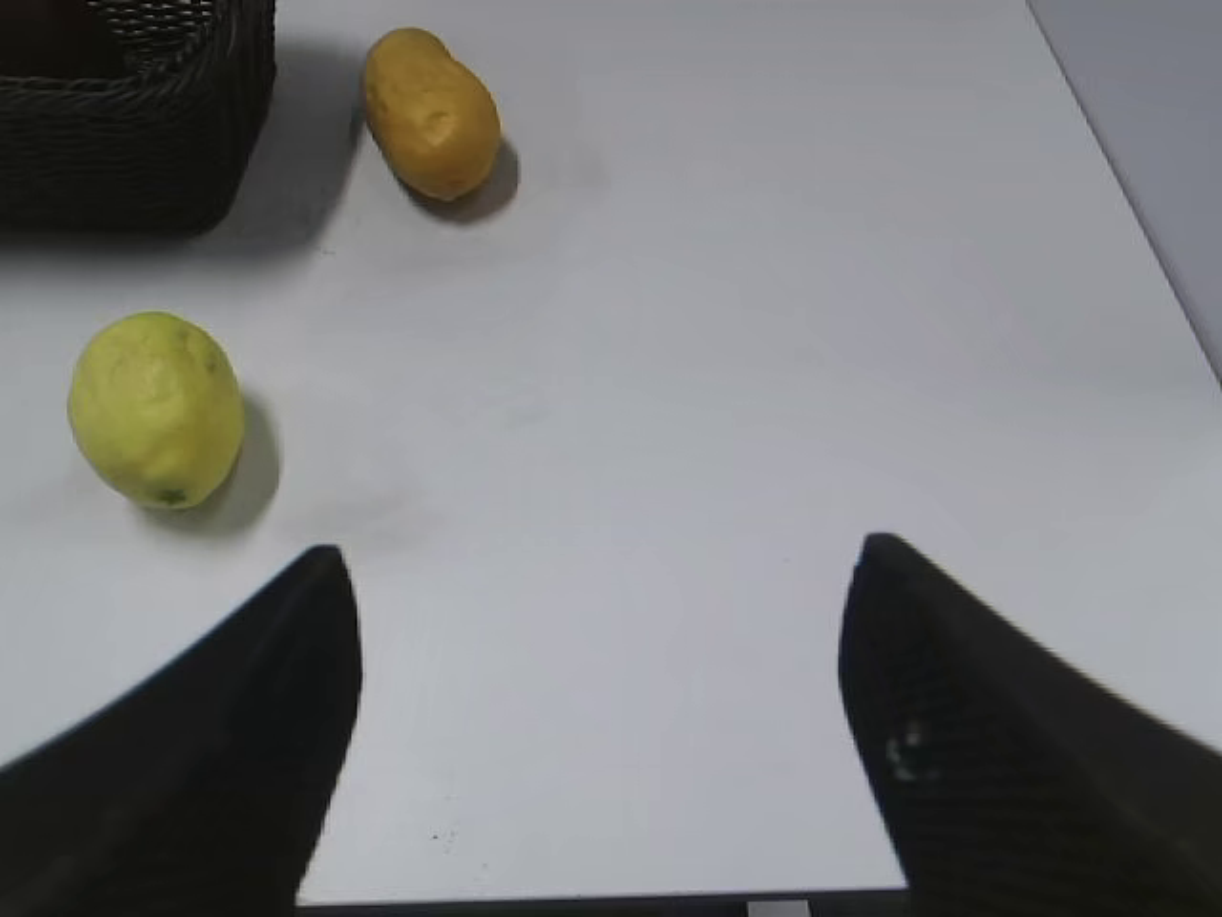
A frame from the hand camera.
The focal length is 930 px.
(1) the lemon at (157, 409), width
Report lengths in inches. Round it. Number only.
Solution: 3
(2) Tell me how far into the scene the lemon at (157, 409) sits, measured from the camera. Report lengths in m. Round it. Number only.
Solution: 0.36
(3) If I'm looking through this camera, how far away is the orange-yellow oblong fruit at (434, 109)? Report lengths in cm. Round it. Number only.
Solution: 48
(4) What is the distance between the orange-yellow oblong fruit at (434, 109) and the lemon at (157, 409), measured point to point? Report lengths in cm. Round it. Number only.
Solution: 21
